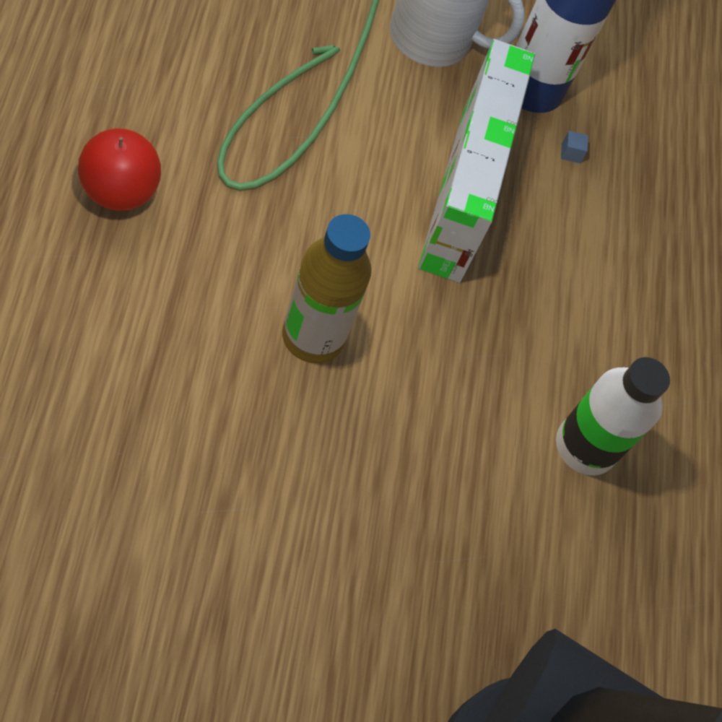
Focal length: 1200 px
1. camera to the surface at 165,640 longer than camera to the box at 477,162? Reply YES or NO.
NO.
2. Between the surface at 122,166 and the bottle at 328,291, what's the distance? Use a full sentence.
The distance of the surface at 122,166 from the bottle at 328,291 is about 201 millimeters.
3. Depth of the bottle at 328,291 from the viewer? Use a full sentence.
The depth of the bottle at 328,291 is 842 millimeters.
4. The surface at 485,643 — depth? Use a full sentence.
The image puts the surface at 485,643 at a depth of 857 millimeters.
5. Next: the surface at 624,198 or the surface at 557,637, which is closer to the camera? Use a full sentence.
Of the surface at 624,198 and the surface at 557,637, the one in front from the camera's view is the surface at 557,637.
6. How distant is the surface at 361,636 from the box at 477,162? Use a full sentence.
The distance separating the box at 477,162 and the surface at 361,636 is roughly 372 millimeters.
